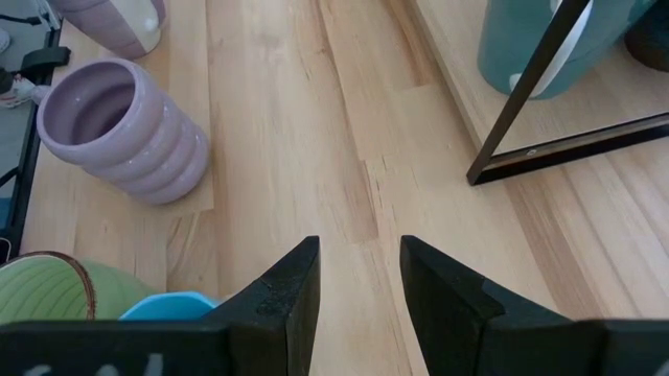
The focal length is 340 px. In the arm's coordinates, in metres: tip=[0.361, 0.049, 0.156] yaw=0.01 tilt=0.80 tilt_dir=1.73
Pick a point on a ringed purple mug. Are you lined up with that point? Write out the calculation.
Ringed purple mug: pixel (119, 132)
Going straight down, the gripper lands at: (379, 305)
Offset right in the picture: about -0.164 m
Offset up in the picture: about 0.102 m
Picture right, in the arm's axes = (cos(yaw), sin(yaw)) = (cos(0.01), sin(0.01)) = (1.000, 0.010)
Picture up, in the arm's axes = (-sin(yaw), cos(yaw)) = (-0.010, 1.000)
Move = offset right * picture right + offset up * picture up = -0.164 * (1.000, 0.010) + 0.102 * (-0.010, 1.000) = (-0.165, 0.100) m
New position = tip + move = (0.361, 0.049) + (-0.165, 0.100) = (0.196, 0.149) m
Distance to move = sqrt((-0.165)^2 + 0.100^2) = 0.193 m
Lined up (within 0.02 m)? 0.193 >= 0.02, so no
